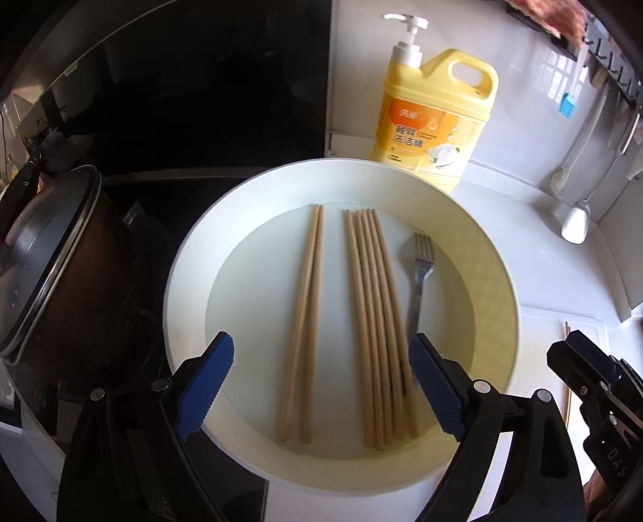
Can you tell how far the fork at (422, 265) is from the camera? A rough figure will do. about 23 cm
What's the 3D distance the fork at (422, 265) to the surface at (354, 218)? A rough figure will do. about 9 cm
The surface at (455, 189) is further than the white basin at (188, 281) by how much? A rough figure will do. about 17 cm
